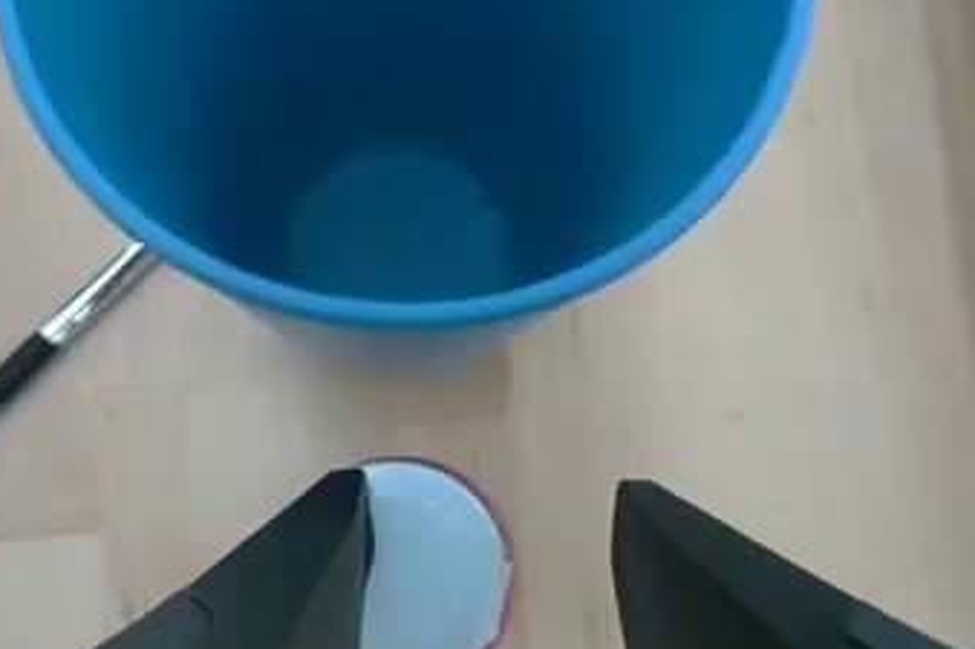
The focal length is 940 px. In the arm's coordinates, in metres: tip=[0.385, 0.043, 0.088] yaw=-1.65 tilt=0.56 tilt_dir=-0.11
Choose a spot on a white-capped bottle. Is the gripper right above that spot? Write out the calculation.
White-capped bottle: pixel (416, 569)
Spot straight below the gripper: (501, 534)
Gap right in the picture ≈ -0.011 m
Gap up in the picture ≈ -0.004 m
Picture right, in the arm's axes = (cos(yaw), sin(yaw)) = (cos(-1.65), sin(-1.65)) = (-0.079, -0.997)
Picture up, in the arm's axes = (-sin(yaw), cos(yaw)) = (0.997, -0.079)
Move = gap right · picture right + gap up · picture up = -0.011 · (-0.079, -0.997) + (-0.004) · (0.997, -0.079) = (-0.003, 0.011) m
Goal = tip + move = (0.385, 0.043) + (-0.003, 0.011) = (0.382, 0.054) m
Length of the move = √((-0.003)² + 0.011²) = 0.011 m
Lined up (within 0.02 m)? 0.011 < 0.02, so yes
